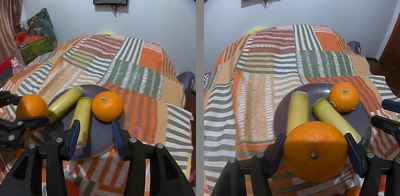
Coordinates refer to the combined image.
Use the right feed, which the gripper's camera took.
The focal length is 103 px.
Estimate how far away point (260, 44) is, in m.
0.282
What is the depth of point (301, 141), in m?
0.081
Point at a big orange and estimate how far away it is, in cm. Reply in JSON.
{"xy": [315, 150], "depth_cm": 7.8}
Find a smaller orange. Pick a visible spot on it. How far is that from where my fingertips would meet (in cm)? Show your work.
Where the fingertips would meet: pixel (315, 134), depth ≈ 13.1 cm
Smaller orange: pixel (344, 99), depth ≈ 18.5 cm
Forward = object depth - fingertip depth = 18.5 - 13.1 = 5.4 cm
Right of the fingertips ≈ 5.2 cm
Down from the fingertips ≈ -5.1 cm
Distance = √(forward² + right² + down²) = √(5.4² + 5.2² + (-5.1)²) = 9.1 cm
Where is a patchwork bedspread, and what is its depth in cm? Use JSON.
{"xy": [248, 93], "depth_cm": 19.4}
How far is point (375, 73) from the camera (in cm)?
151.8
